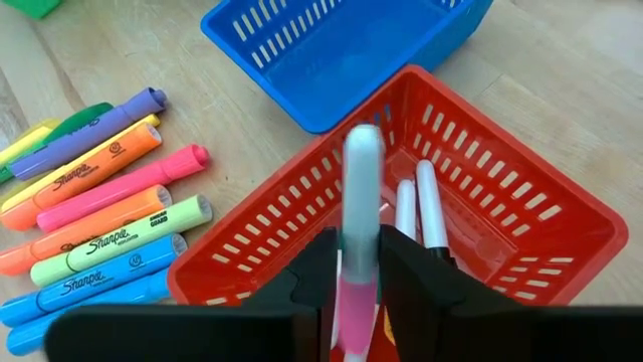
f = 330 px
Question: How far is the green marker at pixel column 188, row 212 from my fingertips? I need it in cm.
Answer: The fingertips are 12.7 centimeters from the green marker at pixel column 188, row 212.

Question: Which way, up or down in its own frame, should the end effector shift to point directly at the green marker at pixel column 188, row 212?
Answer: In the gripper's own frame, pointing straight at the green marker at pixel column 188, row 212 requires the gripper to move down.

